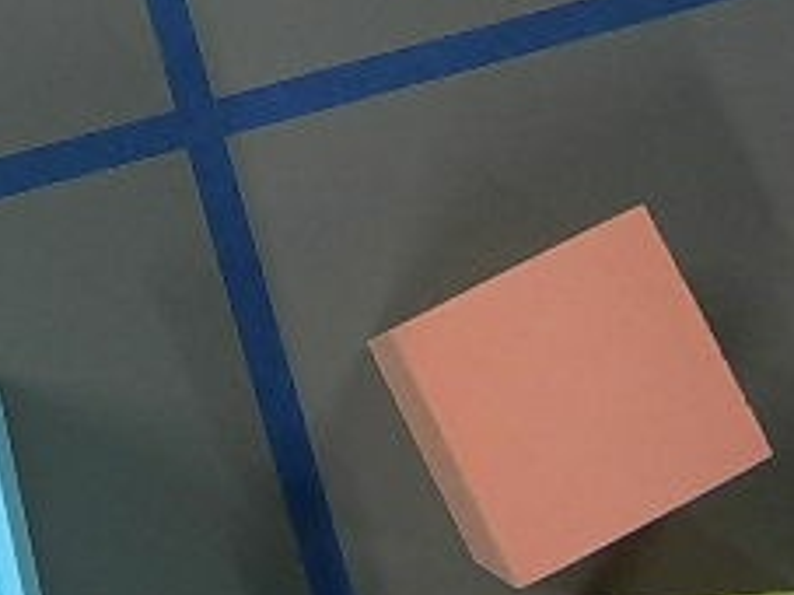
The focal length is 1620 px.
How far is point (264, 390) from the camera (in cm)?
40.3
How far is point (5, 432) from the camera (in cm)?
38.0
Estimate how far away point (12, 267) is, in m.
0.404
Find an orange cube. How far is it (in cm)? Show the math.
Position in the image: (575, 407)
Edge pixels: (505, 275), (636, 530)
Size in the image = √((636 - 505)² + (530 - 275)²) = 287 px
Actual size ≈ 6.0 cm
Depth = focal length · actual size / size in the image = 1620 · 6.0 / 287 = 33.9 cm
